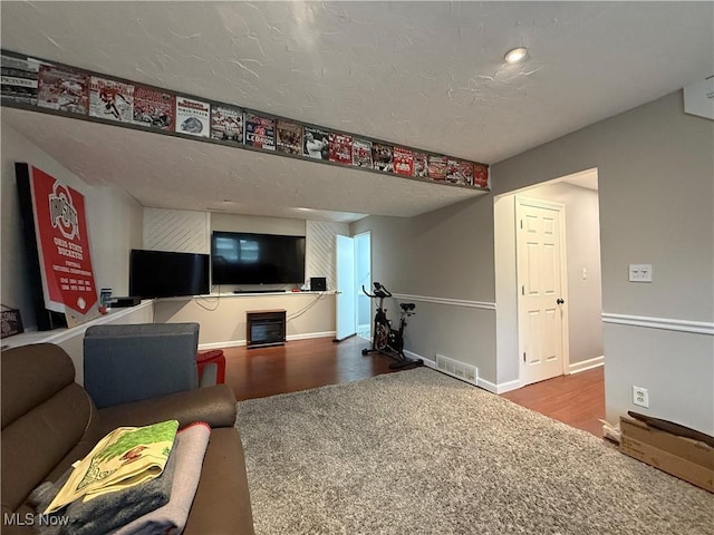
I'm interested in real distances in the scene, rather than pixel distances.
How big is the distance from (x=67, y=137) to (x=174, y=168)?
61cm

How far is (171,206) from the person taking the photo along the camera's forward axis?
4.33 meters

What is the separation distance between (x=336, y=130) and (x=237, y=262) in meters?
3.50

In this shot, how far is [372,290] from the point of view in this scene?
528cm

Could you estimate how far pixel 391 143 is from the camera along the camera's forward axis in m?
2.40

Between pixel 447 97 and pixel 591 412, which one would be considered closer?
pixel 447 97

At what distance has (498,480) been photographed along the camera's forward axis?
165 cm

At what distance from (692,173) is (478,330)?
202 cm

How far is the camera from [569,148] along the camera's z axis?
91.7 inches

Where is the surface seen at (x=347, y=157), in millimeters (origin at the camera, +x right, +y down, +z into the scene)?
(-75, -864, 2238)

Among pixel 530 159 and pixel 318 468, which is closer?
pixel 318 468

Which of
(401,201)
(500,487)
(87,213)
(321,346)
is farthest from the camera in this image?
(321,346)

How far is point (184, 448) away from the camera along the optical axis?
1.06 meters

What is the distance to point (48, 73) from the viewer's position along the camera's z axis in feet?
4.68

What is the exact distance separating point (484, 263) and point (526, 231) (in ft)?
2.19

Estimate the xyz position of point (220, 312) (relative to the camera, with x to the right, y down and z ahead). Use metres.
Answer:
(-2.33, 0.77, 4.85)

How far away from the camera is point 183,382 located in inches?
66.2

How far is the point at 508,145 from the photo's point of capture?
8.19ft

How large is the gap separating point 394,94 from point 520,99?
82cm

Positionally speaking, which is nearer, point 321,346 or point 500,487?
point 500,487

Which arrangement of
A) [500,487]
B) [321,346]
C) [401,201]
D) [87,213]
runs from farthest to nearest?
1. [321,346]
2. [401,201]
3. [87,213]
4. [500,487]

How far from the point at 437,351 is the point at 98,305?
11.4ft

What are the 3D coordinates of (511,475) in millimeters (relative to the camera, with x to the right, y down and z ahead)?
(918, 1236, 1690)
